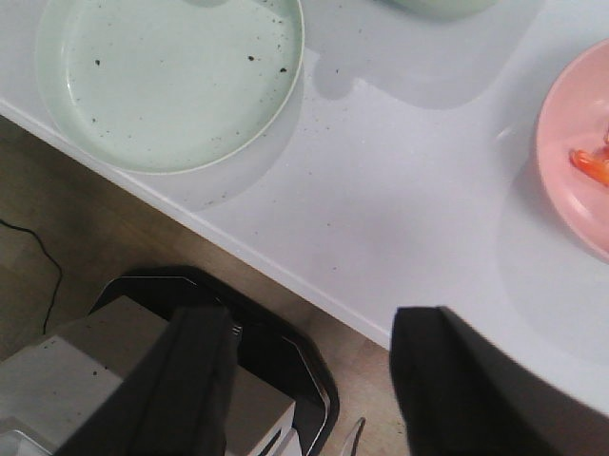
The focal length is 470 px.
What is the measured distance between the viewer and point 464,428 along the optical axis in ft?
0.249

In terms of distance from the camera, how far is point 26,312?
1.153m

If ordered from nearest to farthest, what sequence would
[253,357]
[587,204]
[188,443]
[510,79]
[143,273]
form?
[188,443] < [587,204] < [510,79] < [253,357] < [143,273]

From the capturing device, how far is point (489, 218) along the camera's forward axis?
0.306 m

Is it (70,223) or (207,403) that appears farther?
(70,223)

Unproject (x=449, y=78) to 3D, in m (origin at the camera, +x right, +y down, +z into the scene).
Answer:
(0.101, -0.095, 0.322)

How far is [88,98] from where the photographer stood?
33.8 centimetres

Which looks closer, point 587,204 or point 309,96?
point 587,204

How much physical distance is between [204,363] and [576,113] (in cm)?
28.3

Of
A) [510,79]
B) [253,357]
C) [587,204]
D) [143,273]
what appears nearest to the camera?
[587,204]

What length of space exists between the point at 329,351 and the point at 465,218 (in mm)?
827

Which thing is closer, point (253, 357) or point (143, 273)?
point (253, 357)

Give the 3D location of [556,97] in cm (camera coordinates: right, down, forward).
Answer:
(13.9, -6.5, 25.8)

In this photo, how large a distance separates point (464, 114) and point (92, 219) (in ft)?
3.479

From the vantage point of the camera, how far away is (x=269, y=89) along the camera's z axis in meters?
0.326

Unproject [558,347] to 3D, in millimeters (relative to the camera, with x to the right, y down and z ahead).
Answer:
(158, 80, 290)

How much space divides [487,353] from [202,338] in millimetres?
56

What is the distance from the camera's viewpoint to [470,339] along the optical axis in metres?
0.093

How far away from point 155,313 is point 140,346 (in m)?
0.163

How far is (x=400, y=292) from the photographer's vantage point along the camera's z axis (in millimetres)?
304

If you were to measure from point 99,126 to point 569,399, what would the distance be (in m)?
0.331

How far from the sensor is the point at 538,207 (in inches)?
12.02

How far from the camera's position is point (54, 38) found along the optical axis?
0.339 m
